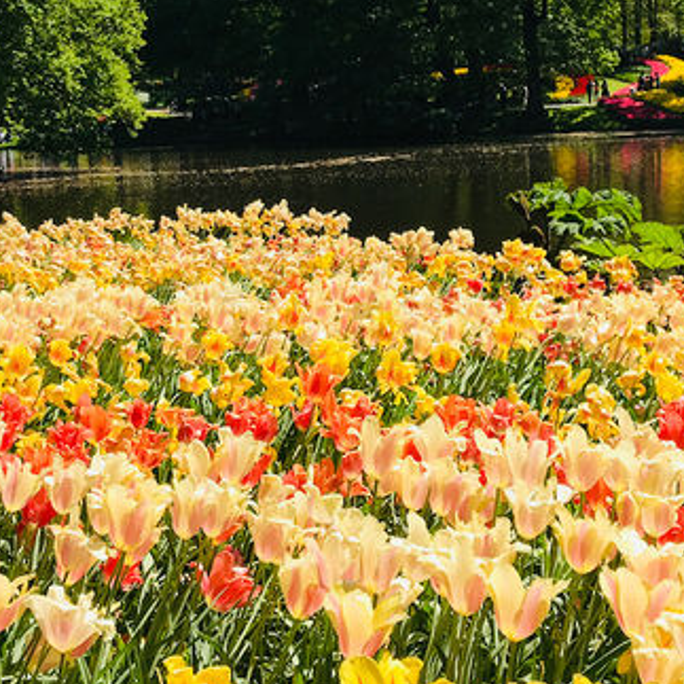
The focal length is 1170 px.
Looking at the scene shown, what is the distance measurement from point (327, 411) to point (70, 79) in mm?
27410

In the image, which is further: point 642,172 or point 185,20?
point 185,20

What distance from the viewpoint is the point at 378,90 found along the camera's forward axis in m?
40.5

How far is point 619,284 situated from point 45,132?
25.4 meters

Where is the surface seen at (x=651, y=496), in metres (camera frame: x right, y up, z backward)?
(0.49, -0.24, -1.91)

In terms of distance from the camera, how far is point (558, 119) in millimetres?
40053

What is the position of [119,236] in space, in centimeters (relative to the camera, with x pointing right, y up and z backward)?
(-229, 109, -1197)

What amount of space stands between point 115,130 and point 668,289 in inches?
1638

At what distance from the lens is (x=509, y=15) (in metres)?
38.1

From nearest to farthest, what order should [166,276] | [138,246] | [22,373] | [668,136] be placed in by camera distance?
[22,373] → [166,276] → [138,246] → [668,136]

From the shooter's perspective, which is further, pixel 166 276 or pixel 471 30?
pixel 471 30

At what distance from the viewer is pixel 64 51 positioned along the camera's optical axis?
28599 mm

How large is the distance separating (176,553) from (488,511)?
59 cm

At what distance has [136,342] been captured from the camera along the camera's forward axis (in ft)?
14.8

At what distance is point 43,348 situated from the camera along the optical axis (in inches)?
155

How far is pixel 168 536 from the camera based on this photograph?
2.37 meters

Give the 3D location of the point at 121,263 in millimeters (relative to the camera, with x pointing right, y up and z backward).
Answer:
(-1257, 446, -6642)

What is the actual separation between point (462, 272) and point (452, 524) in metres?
3.82

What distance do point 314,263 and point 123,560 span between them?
456 centimetres

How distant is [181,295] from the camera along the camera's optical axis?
4204 mm

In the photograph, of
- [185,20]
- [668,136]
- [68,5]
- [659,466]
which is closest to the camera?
[659,466]

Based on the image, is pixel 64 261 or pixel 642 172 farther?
pixel 642 172

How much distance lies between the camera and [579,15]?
39712 millimetres
